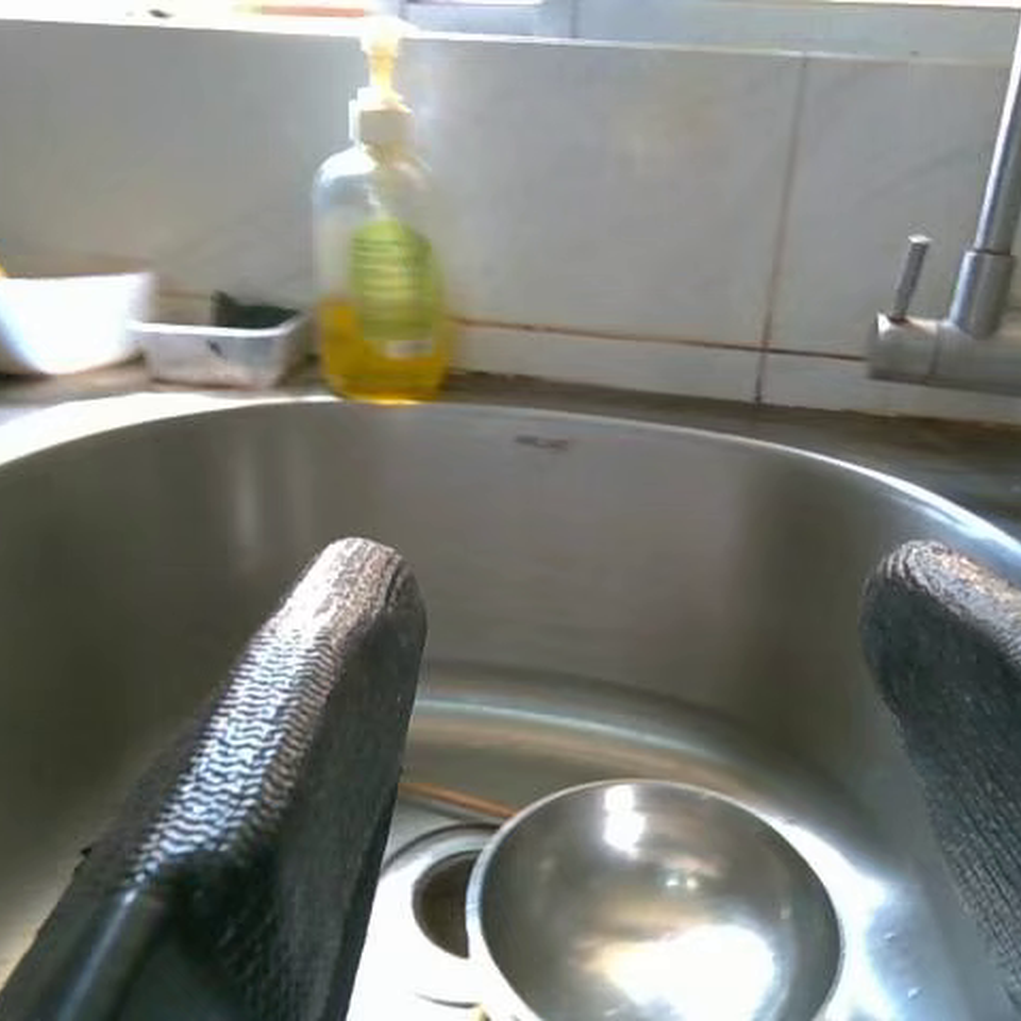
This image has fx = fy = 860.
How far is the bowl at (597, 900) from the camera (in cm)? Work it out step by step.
Physical span ≈ 14.6 cm
Edge pixels: (466, 900), (828, 900)
Span in pixels = 828 - 466 = 362 px
Depth = focal length × physical span / span in pixels = 860 × 14.6 / 362 = 34.7 cm
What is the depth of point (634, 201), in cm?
47.3
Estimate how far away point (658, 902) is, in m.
0.378
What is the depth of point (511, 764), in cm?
48.6
